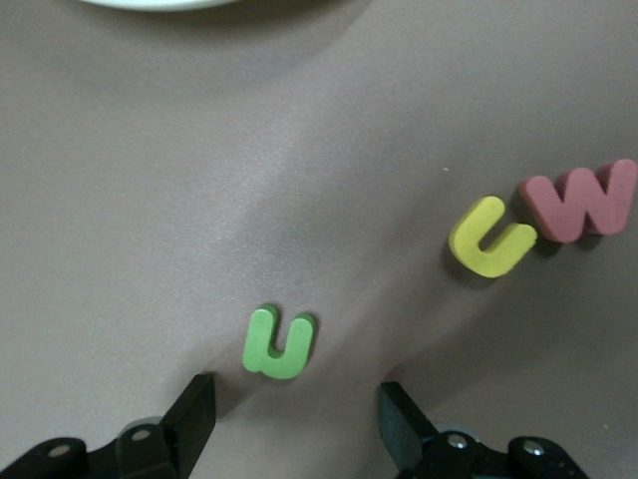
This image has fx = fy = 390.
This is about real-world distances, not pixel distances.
A straight line from pixel (310, 329) to pixel (395, 426) would be 42mm long.
Pixel (338, 200) appears at a camera distance of 140mm.
Pixel (395, 426) lies at roughly 125mm from the camera.
Seen from the camera, pixel (191, 452) lies at a depth of 129mm.
The distance from the camera to pixel (310, 329) is 139mm.
Measured point to point, pixel (475, 178) and pixel (338, 200) are 49mm apart.
